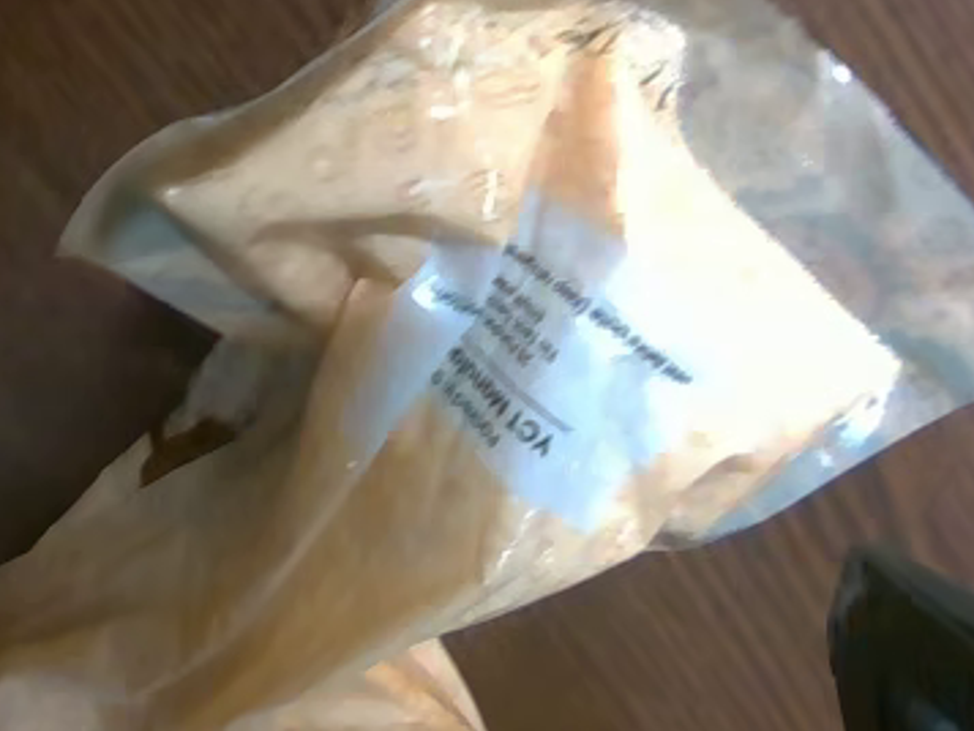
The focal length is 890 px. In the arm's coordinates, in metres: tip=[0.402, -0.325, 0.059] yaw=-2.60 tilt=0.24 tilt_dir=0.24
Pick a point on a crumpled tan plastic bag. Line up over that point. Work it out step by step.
Crumpled tan plastic bag: at (552, 347)
Spot straight below the gripper: (420, 470)
Offset right in the picture: about 0.016 m
Offset up in the picture: about 0.019 m
Picture right, in the arm's axes = (cos(yaw), sin(yaw)) = (cos(-2.60), sin(-2.60)) = (-0.857, -0.516)
Picture up, in the arm's axes = (-sin(yaw), cos(yaw)) = (0.516, -0.857)
Move = offset right * picture right + offset up * picture up = 0.016 * (-0.857, -0.516) + 0.019 * (0.516, -0.857) = (-0.004, -0.025) m
New position = tip + move = (0.402, -0.325) + (-0.004, -0.025) = (0.398, -0.350) m
Distance to move = sqrt((-0.004)^2 + (-0.025)^2) = 0.025 m
Lined up before moving (within 0.02 m)? 0.025 >= 0.02, so no
